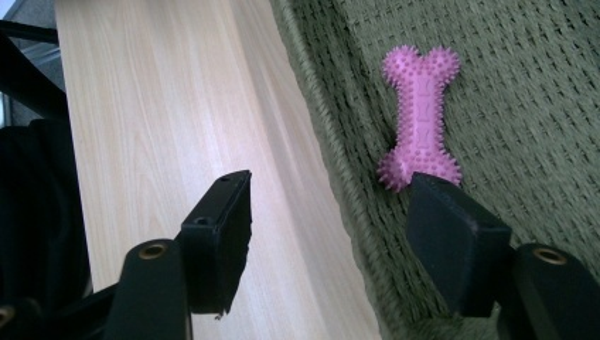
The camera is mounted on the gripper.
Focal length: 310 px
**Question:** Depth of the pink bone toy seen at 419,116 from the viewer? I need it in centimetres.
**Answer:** Roughly 22.6 centimetres.

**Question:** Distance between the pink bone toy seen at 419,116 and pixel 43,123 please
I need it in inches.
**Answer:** Just about 19.7 inches.

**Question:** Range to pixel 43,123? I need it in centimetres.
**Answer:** Roughly 43.4 centimetres.

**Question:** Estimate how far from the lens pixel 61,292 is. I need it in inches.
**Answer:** Roughly 13.8 inches from the viewpoint.

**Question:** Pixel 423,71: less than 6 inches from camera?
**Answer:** No.

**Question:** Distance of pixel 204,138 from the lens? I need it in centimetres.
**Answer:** Estimated at 29.2 centimetres.

